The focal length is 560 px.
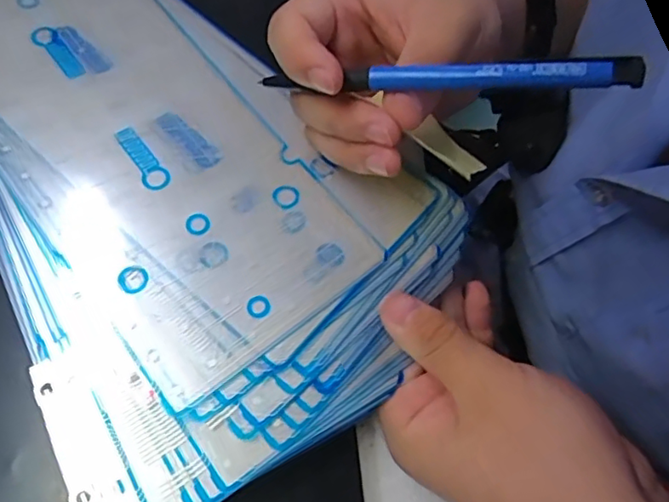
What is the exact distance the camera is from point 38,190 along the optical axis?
0.239 meters

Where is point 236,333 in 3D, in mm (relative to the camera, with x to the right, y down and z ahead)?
(-39, 33, 220)

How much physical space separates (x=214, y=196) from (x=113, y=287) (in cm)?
5.7

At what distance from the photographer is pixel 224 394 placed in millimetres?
212

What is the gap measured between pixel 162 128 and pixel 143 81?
0.095ft

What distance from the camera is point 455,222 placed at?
0.829 feet

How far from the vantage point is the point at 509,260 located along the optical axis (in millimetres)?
408

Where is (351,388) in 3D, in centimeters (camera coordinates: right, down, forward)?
(0.7, 5.4, 22.0)

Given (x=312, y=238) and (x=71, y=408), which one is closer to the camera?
(x=71, y=408)

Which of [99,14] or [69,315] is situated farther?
[99,14]

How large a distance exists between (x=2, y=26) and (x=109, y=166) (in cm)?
9.8

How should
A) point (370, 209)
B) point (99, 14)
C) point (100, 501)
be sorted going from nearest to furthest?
point (100, 501) → point (370, 209) → point (99, 14)

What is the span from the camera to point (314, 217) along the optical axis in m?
0.246

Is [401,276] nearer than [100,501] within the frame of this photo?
No

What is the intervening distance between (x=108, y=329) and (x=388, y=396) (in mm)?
112

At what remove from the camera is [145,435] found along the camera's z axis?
0.678 feet

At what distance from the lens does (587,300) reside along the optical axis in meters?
0.283

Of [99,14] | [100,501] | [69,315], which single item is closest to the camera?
[100,501]

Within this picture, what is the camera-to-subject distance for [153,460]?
0.204 metres

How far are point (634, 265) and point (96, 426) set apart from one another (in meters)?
0.238

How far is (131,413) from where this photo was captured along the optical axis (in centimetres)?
20.9

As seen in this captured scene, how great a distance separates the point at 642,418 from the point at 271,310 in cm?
18.0

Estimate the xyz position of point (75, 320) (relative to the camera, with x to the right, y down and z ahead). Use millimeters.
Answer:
(-102, 27, 221)
